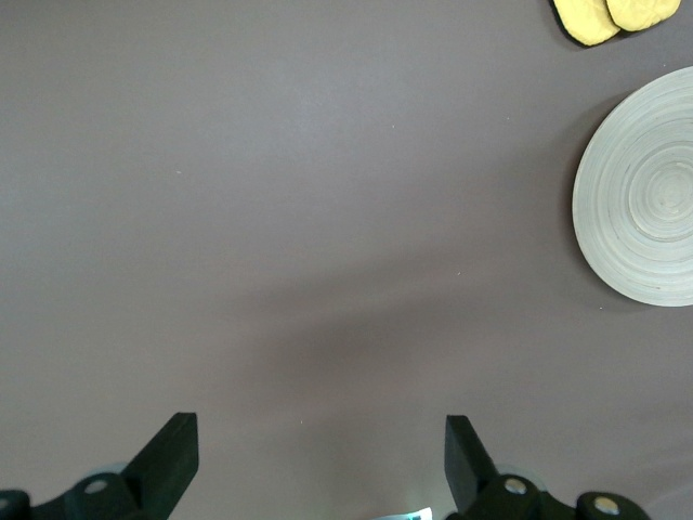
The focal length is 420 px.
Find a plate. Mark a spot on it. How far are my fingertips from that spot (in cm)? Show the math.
Where the fingertips would meet: at (323, 423), depth ≈ 16.4 cm
Plate: at (633, 181), depth ≈ 54.4 cm
Forward = object depth - fingertip depth = 54.4 - 16.4 = 38.0 cm
Right of the fingertips ≈ 38.2 cm
Down from the fingertips ≈ -17.1 cm
Distance = sqrt(forward^2 + right^2 + down^2) = sqrt(38.0^2 + 38.2^2 + (-17.1)^2) = 56.5 cm
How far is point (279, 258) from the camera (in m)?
0.561
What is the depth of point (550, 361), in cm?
60.3
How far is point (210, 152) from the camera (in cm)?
53.3
